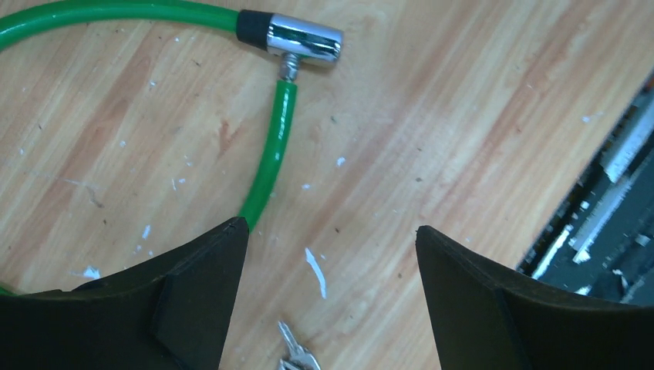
The range from the camera to the spot at <53, 201> is 195mm.
The spot at <219, 323> has a depth from the camera of 115mm.
The spot at <42, 249> appears at a camera distance of 197mm.
The spot at <136, 170> has a depth from the camera of 197mm.
Relative to the camera, the spot at <371, 291> sits at a depth of 214mm.
The Euclidean distance from the spot at <53, 201> to the spot at <136, 170> measures 52mm.
The spot at <136, 141> is at a depth of 196mm.
